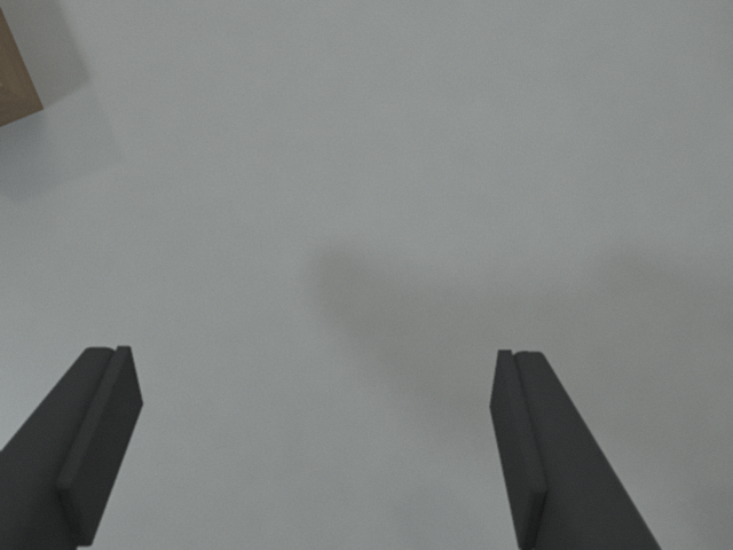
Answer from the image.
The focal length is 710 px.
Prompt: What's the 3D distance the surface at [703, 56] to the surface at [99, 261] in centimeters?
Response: 17.2 cm

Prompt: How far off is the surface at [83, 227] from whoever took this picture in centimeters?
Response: 18.7 cm

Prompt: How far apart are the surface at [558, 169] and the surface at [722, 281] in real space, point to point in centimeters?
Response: 5.5 cm

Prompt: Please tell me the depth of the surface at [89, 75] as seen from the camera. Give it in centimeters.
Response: 18.7 cm

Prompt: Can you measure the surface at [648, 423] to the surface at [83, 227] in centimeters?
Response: 16.1 cm

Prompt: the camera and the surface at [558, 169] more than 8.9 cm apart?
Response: yes

